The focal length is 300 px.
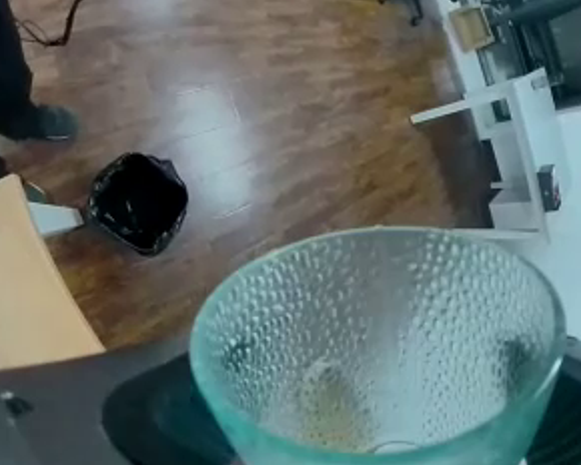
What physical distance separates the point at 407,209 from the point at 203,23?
5.286 feet

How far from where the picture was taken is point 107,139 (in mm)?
1148

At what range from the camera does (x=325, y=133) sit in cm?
160.6

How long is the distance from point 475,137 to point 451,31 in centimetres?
115.6

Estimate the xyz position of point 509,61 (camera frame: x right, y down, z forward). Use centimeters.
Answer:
(203.5, -163.1, 207.9)

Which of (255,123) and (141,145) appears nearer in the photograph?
(141,145)

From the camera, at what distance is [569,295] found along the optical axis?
126.2 cm

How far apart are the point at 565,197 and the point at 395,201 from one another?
180.1 cm

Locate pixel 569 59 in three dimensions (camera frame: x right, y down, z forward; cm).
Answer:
(230.8, -144.6, 157.1)

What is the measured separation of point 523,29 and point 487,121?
3.238ft

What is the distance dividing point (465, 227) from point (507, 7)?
2156mm

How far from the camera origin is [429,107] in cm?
206.1

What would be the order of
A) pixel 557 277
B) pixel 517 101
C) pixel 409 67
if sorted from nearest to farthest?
pixel 517 101 < pixel 557 277 < pixel 409 67

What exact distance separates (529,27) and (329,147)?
2.315 m

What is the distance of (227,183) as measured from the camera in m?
1.366

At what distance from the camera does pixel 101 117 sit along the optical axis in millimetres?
1130

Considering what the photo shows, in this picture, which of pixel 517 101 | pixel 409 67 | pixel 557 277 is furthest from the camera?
pixel 409 67

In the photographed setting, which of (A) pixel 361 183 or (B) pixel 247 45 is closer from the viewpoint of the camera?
(B) pixel 247 45

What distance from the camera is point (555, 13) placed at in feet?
4.822

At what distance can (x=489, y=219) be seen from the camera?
96.08 inches

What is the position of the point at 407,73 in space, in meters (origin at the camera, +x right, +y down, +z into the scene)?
(0.839, -1.202, 1.953)

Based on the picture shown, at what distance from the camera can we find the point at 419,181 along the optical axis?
6.438 ft

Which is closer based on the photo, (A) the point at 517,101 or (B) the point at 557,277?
(A) the point at 517,101
